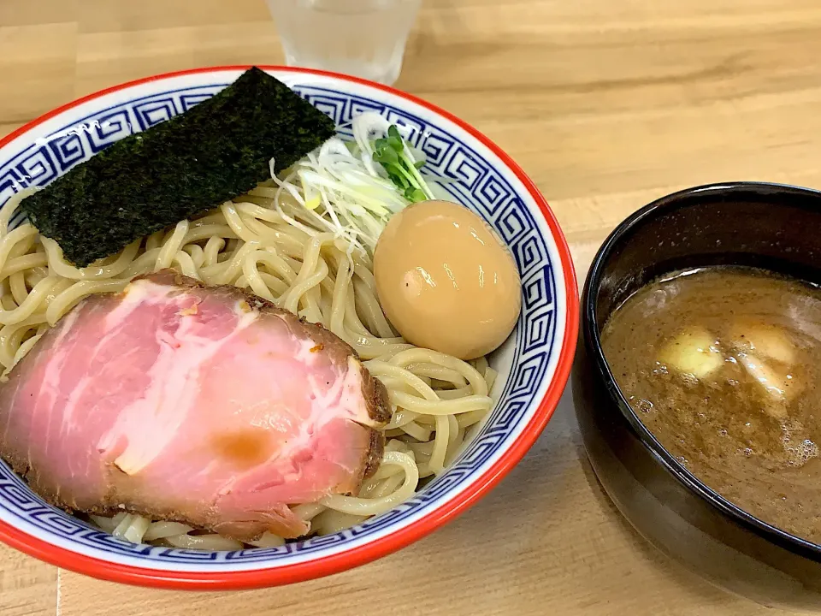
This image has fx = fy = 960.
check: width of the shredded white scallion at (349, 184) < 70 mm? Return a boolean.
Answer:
True
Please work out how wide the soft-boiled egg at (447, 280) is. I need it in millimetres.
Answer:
42 mm.
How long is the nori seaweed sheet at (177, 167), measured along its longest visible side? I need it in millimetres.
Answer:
100 mm.
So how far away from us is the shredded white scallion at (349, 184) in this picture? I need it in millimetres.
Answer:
337 mm.
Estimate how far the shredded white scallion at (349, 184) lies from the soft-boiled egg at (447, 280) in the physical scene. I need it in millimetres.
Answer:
60 mm.
